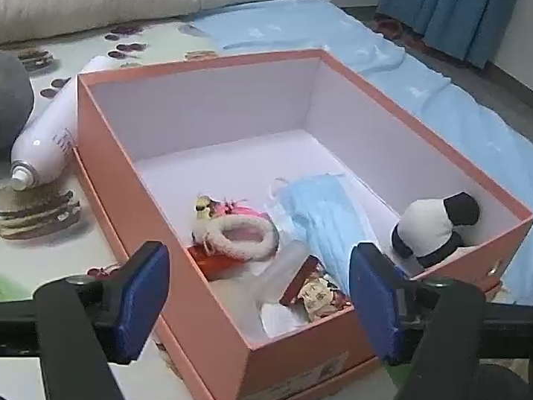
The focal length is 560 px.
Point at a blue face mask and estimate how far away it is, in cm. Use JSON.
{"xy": [318, 203], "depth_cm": 51.4}
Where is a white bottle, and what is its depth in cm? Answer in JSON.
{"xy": [40, 153], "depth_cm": 52.5}
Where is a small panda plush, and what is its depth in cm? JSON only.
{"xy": [425, 234], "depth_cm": 49.7}
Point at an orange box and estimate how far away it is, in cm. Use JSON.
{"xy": [164, 136], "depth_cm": 61.4}
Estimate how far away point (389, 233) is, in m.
0.584
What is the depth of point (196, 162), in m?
0.632
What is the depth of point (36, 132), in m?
0.537
